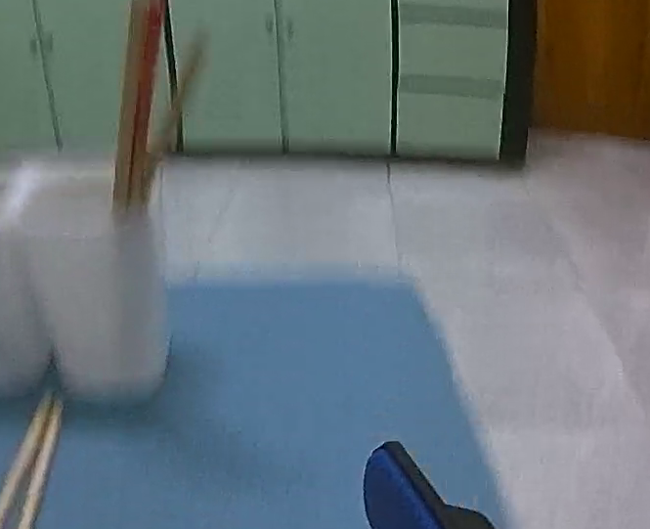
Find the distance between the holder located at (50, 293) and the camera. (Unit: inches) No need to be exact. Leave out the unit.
12
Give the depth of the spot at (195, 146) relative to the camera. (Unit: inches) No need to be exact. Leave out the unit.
81
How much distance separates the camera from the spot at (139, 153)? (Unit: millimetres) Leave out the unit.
256
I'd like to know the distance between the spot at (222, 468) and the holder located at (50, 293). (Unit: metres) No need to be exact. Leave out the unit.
0.13
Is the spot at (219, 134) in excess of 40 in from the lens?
Yes
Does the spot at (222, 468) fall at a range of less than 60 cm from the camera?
Yes
